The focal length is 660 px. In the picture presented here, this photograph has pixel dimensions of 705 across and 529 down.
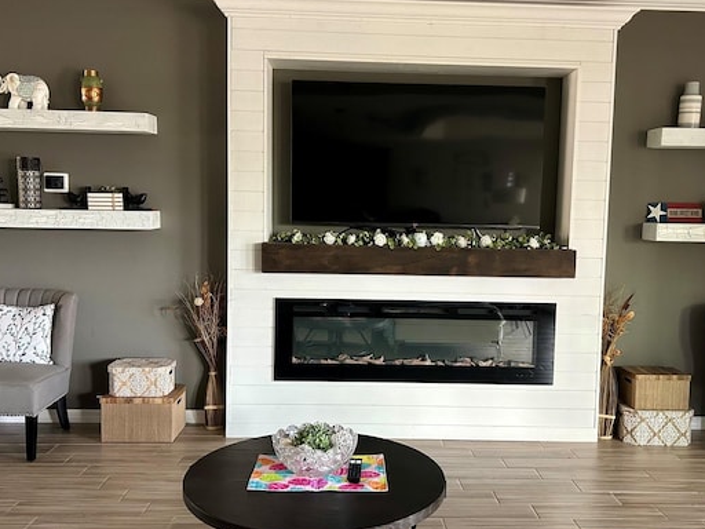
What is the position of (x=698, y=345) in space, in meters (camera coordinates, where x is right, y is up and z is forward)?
(2.25, -0.52, 4.23)

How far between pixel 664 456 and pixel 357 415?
1.80 metres

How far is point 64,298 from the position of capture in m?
3.98

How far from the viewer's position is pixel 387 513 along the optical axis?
6.61ft

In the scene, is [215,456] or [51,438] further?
[51,438]

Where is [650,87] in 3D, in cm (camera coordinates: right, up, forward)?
(188, 111, 409)

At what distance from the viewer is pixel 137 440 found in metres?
3.85

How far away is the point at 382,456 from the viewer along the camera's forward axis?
2.46 metres

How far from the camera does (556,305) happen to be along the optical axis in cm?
393

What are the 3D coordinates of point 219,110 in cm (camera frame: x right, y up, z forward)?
(-82, 95, 408)

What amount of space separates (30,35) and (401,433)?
328cm

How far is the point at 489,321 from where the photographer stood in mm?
4011

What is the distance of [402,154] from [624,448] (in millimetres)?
2199

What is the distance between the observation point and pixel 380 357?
13.3ft

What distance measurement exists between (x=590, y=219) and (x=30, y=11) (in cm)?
357

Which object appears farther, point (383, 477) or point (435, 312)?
point (435, 312)

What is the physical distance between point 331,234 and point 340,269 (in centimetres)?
21

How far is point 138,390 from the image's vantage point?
3879 millimetres

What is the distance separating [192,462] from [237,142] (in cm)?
180

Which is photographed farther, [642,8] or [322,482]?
[642,8]

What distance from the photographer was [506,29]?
3.78 meters
